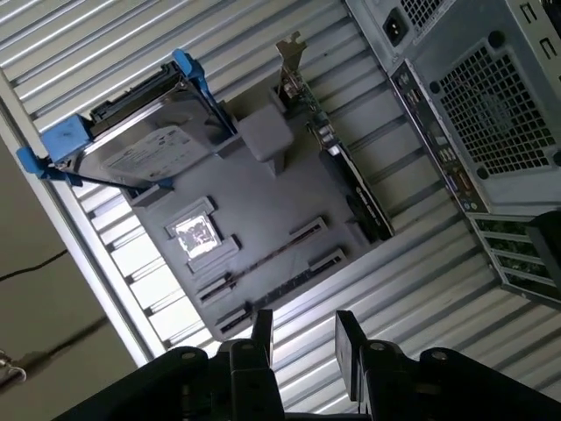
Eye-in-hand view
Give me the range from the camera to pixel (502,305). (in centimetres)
Approx. 36.1 cm.

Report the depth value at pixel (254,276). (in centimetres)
Approx. 35.5 cm.

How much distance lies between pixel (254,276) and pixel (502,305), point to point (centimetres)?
Approx. 26.3 cm.

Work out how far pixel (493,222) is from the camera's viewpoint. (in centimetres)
Approx. 31.0 cm.

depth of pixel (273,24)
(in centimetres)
Approx. 35.7 cm.

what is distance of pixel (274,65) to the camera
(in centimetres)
Approx. 35.8 cm.

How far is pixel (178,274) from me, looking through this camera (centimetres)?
Approx. 35.4 cm.

